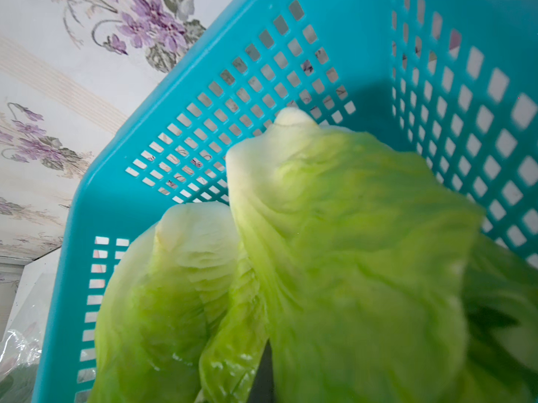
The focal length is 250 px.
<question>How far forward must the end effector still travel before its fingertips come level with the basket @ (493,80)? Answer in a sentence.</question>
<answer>The remaining forward travel before the fingers are even with the basket is 1.0 inches.</answer>
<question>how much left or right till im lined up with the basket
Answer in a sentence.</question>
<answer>The left/right gap between the gripper fingers and the basket measures 2.5 inches to the right.</answer>
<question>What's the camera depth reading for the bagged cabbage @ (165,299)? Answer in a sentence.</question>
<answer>The range from the camera to the bagged cabbage @ (165,299) is 4.8 inches.</answer>
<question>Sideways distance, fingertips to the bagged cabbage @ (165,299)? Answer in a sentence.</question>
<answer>The arm's lateral step to align the jaws with the bagged cabbage @ (165,299) is 2.3 inches to the left.</answer>
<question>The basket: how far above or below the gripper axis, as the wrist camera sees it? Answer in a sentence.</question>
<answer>From the hand camera's perspective, the basket is offset from the gripper centerline by 3.4 inches up.</answer>
